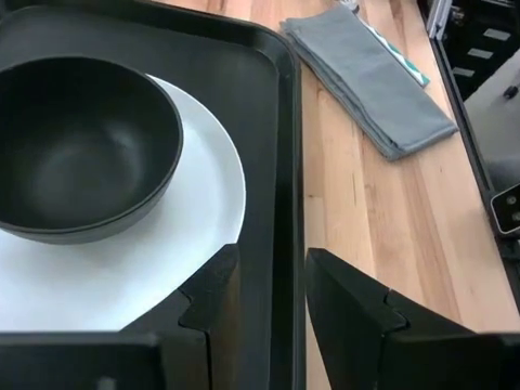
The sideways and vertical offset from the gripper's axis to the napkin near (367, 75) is 14.9 centimeters right and 5.1 centimeters up.
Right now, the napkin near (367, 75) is 40.7 centimeters from the gripper tips.
